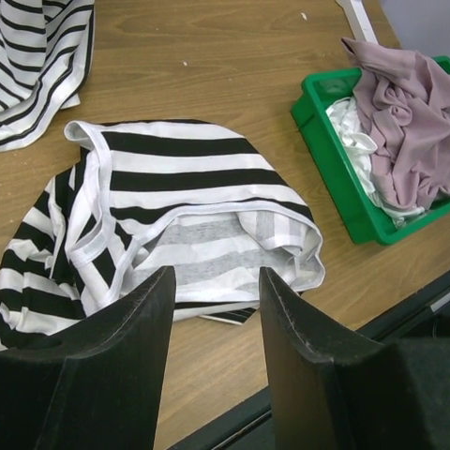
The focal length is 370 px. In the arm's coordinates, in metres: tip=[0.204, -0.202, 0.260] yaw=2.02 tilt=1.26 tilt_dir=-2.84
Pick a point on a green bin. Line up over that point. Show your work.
Green bin: at (367, 224)
Spot straight below the gripper: (120, 326)
Offset right in the image ≈ 0.291 m
Offset up in the image ≈ 0.136 m
Image right, in the arm's axes = (cos(yaw), sin(yaw)) = (cos(2.02), sin(2.02)) = (-0.434, 0.901)
Image up, in the arm's axes = (-sin(yaw), cos(yaw)) = (-0.901, -0.434)
Move = offset right × image right + offset up × image up = 0.291 × (-0.434, 0.901) + 0.136 × (-0.901, -0.434) = (-0.249, 0.203) m
Target = tip + move = (0.204, -0.202) + (-0.249, 0.203) = (-0.045, 0.001) m
Length of the move = √((-0.249)² + 0.203²) = 0.321 m
Already lined up (within 0.02 m)? 0.321 ≥ 0.02, so no
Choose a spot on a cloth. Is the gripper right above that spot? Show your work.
Cloth: at (180, 194)
Spot straight below the gripper: (120, 326)
Offset right in the image ≈ 0.038 m
Offset up in the image ≈ 0.128 m
Image right, in the arm's axes = (cos(yaw), sin(yaw)) = (cos(2.02), sin(2.02)) = (-0.434, 0.901)
Image up, in the arm's axes = (-sin(yaw), cos(yaw)) = (-0.901, -0.434)
Move = offset right × image right + offset up × image up = 0.038 × (-0.434, 0.901) + 0.128 × (-0.901, -0.434) = (-0.132, -0.021) m
Target = tip + move = (0.204, -0.202) + (-0.132, -0.021) = (0.072, -0.223) m
Length of the move = √((-0.132)² + (-0.021)²) = 0.134 m
Lined up (within 0.02 m)? 0.134 ≥ 0.02, so no
